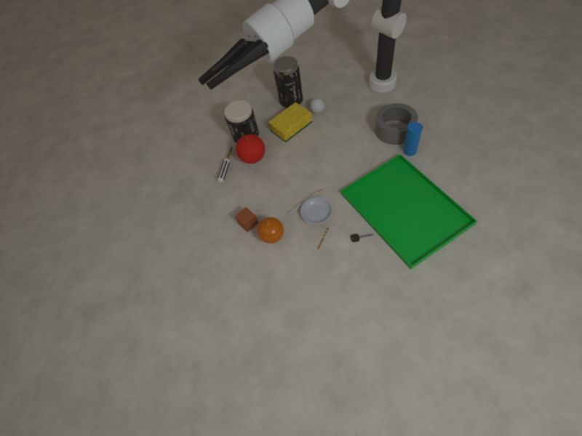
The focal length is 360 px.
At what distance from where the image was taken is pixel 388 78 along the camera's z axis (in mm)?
1055

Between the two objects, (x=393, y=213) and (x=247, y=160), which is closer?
(x=393, y=213)

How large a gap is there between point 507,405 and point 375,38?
111.9cm

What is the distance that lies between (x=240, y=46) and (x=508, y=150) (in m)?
0.71

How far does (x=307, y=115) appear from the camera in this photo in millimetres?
1018

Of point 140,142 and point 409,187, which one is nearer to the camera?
point 409,187

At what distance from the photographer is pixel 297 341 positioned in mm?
734

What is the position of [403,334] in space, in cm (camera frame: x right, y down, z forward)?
(22.5, 23.4, 71.4)

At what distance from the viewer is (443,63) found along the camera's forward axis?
1.11 meters

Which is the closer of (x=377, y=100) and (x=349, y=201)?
(x=349, y=201)

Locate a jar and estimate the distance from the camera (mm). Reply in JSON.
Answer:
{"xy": [288, 81], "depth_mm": 1005}

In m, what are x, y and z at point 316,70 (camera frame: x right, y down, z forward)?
(0.082, -0.486, 1.174)

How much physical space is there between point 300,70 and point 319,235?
0.62 metres

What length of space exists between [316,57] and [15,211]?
103.5cm

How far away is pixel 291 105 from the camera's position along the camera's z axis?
1047 mm

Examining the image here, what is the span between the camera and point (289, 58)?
39.66 inches

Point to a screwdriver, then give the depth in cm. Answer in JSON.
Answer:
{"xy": [224, 167], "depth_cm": 98.1}

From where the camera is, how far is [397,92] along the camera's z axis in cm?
107.1

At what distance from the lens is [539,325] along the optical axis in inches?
27.22

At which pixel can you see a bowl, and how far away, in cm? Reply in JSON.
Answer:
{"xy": [316, 210], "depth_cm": 88.8}
